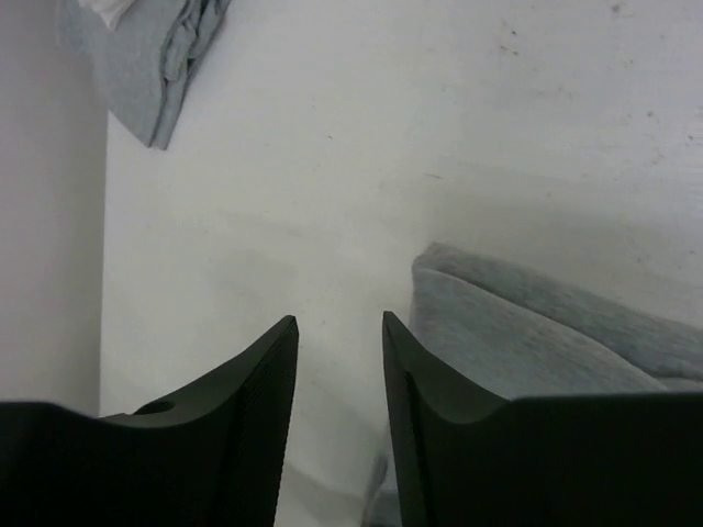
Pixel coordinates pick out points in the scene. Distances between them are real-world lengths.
Operator: The spot at pixel (65, 45) to the spot at pixel (648, 235), how far?
Robot: They're about 0.494 m apart.
Operator: What's the z-distance of the spot at pixel (648, 235) from the camera?
Robot: 0.163 m, roughly.
Operator: I'd like to know the distance between the spot at pixel (220, 399) and the spot at pixel (17, 294).
Robot: Best guess: 0.543 m.
